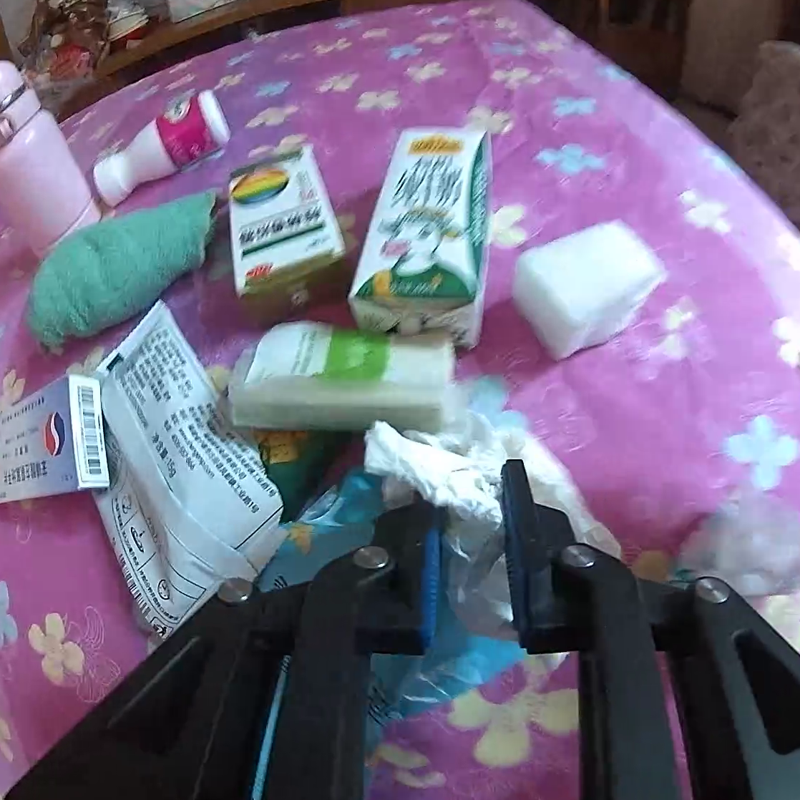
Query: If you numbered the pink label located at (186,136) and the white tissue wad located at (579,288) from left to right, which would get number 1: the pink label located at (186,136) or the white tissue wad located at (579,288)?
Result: the pink label
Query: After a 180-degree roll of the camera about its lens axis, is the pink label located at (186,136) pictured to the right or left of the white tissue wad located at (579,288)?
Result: right
